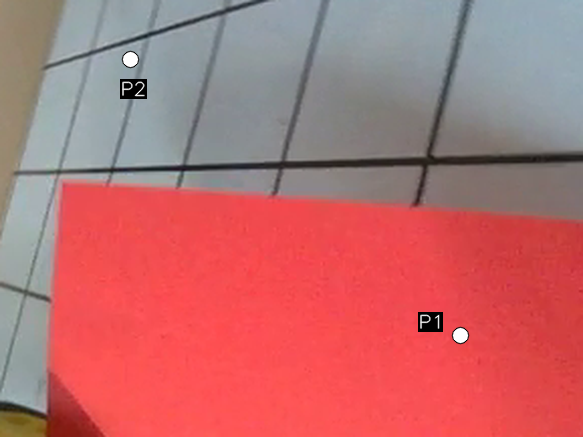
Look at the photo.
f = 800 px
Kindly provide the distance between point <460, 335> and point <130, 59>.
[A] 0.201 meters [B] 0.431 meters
B
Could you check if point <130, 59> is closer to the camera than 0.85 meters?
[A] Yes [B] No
A
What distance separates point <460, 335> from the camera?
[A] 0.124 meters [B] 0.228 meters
B
